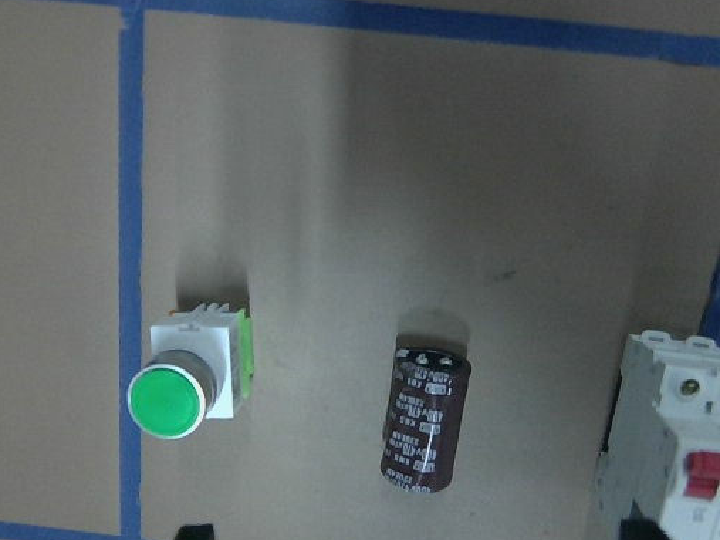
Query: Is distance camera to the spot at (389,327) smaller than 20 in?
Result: yes
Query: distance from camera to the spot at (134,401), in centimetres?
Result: 22.5 cm
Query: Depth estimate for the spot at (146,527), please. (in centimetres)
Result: 30.7 cm
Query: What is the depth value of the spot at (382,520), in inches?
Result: 11.7 in
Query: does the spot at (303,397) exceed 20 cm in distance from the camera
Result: yes
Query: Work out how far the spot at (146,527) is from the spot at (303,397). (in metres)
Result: 0.103 m
